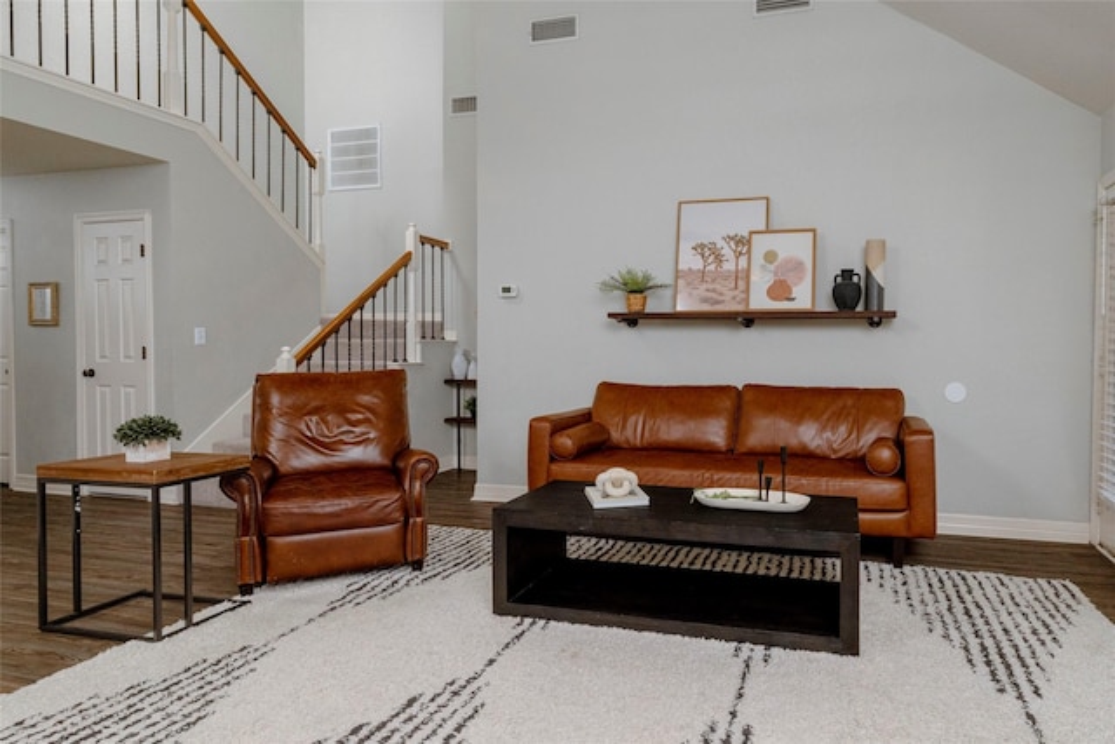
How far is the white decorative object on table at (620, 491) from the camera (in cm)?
335.0
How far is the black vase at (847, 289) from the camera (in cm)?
481.2
